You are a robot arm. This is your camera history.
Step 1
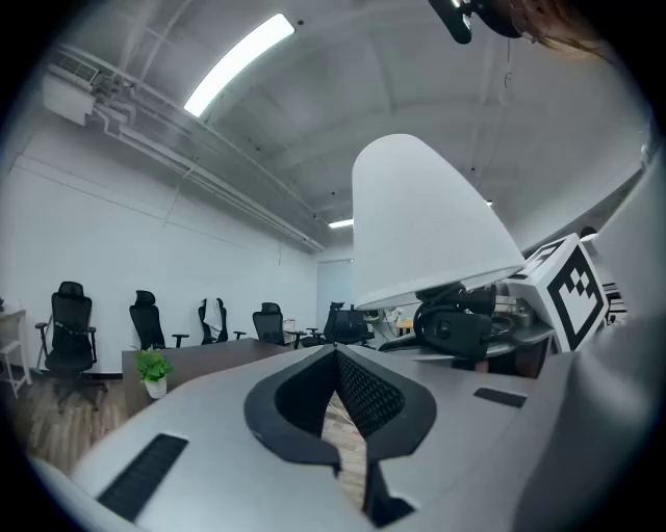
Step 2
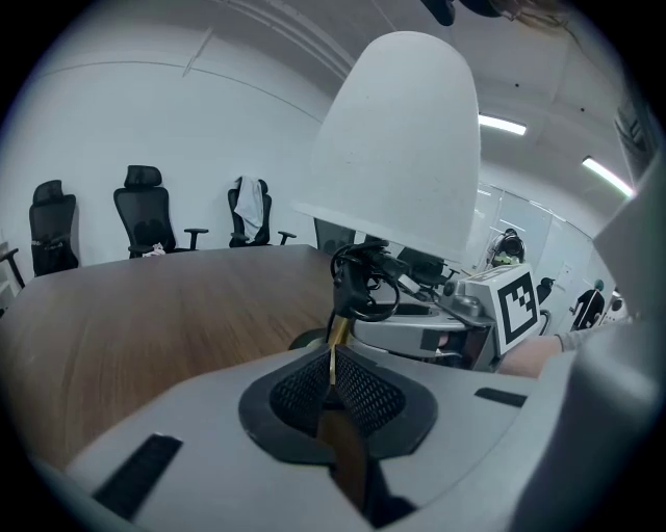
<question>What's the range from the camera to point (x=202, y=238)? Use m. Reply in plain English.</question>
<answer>Looks like 1.25 metres.</answer>
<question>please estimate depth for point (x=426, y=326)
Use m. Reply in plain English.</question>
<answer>Depth: 0.12 metres.</answer>
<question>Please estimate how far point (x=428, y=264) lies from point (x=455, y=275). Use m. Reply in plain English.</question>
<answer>Around 0.75 metres, point to point.</answer>
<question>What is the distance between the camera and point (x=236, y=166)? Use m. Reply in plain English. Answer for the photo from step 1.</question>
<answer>Approximately 2.24 metres.</answer>
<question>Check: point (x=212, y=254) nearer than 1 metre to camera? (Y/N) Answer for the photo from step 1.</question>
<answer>N</answer>
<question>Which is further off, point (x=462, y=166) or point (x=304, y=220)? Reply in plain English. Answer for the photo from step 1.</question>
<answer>The farther one is point (x=304, y=220).</answer>
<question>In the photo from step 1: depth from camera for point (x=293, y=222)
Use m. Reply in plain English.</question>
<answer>About 3.79 metres from the camera.</answer>
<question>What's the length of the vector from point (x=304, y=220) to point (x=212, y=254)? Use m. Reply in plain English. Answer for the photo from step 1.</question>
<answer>roughly 2.49 metres</answer>
